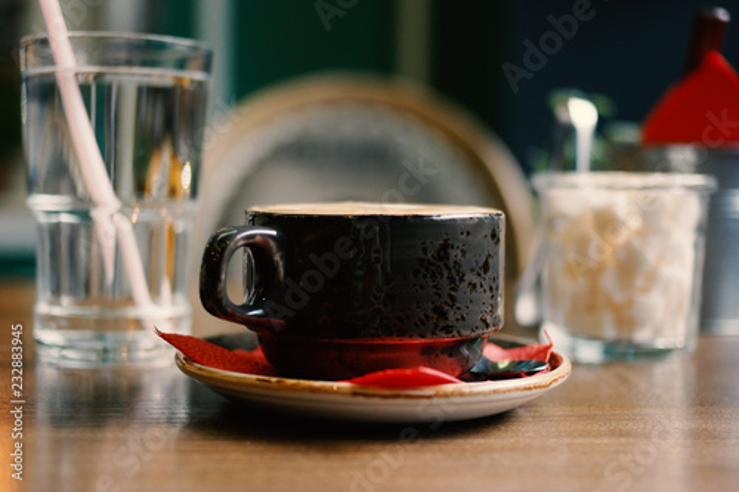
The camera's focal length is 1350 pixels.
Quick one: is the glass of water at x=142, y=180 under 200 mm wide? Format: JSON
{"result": true}
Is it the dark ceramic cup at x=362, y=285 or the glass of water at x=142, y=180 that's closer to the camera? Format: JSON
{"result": "dark ceramic cup"}
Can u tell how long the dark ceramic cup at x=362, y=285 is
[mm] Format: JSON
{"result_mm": 111}
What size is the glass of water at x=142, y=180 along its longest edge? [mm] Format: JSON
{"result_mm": 149}
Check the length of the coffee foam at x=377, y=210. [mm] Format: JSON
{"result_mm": 96}
